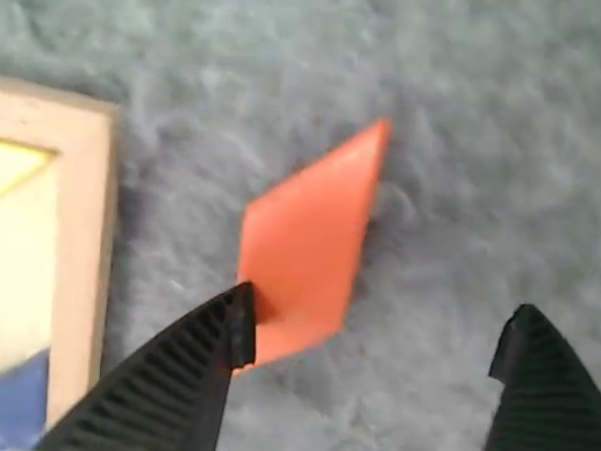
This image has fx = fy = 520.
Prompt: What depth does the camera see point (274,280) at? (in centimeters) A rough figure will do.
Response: 12

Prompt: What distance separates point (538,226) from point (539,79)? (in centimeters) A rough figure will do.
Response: 3

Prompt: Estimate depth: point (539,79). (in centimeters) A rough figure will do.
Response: 11

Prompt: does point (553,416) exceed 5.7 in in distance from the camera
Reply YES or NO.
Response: NO

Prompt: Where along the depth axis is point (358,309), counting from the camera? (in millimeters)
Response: 129

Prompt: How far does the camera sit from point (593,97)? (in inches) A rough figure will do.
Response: 4

